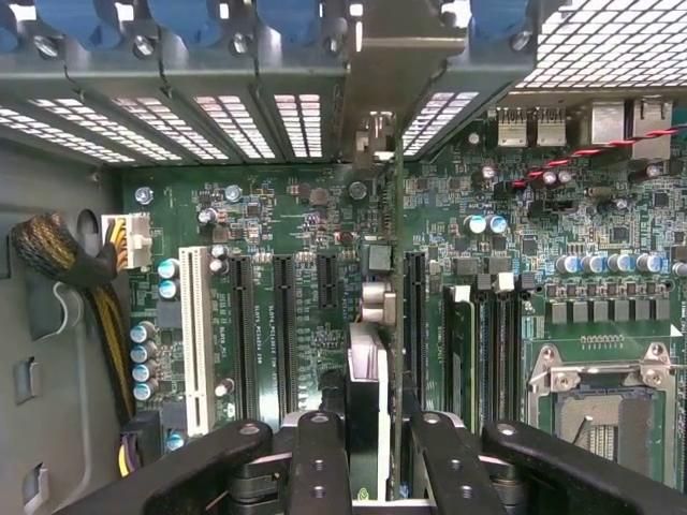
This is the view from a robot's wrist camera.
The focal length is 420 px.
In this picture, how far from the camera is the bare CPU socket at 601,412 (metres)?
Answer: 0.208
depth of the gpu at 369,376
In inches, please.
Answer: 4.7
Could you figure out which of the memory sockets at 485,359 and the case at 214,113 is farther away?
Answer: memory sockets
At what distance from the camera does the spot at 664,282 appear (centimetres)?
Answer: 20.8
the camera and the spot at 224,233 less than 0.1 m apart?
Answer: no
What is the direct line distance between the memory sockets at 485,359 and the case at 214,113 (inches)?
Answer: 6.5
